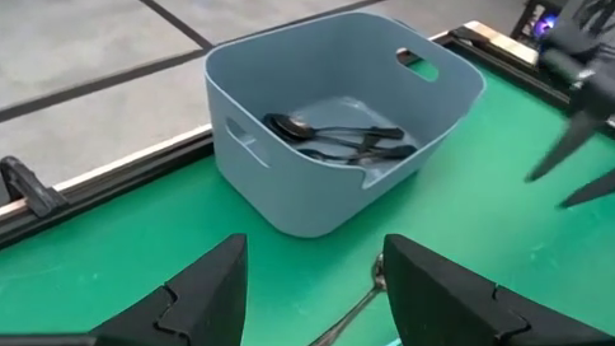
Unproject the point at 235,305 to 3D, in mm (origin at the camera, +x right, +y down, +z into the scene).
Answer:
(-15, 28, 86)

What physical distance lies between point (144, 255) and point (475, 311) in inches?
12.71

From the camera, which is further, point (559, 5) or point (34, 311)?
point (559, 5)

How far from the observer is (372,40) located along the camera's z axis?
50.3cm

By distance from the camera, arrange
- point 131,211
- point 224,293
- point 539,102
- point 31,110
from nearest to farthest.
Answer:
point 224,293 < point 131,211 < point 539,102 < point 31,110

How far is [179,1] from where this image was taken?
245.7 centimetres

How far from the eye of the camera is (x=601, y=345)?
0.045m

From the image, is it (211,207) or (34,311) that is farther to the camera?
(211,207)

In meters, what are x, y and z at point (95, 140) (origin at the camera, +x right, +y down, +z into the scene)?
(-0.812, -0.124, 1.524)

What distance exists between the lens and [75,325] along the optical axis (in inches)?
11.31

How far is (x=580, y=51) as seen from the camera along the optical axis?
324 mm

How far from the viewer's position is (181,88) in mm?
1859

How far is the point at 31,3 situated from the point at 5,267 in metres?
2.433

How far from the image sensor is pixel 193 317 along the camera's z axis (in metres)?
0.062

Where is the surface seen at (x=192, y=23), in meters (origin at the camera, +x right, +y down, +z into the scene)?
(-0.653, -0.845, 2.299)

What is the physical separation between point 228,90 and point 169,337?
0.373m

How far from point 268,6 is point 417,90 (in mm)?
2370

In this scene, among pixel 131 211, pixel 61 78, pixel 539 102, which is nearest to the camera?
pixel 131 211

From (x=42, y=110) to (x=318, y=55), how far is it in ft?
5.063

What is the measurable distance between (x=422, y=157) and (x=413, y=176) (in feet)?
0.231

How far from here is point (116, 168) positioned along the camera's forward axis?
0.382 metres

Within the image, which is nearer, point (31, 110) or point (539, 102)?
point (539, 102)

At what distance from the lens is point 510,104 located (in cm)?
66.4
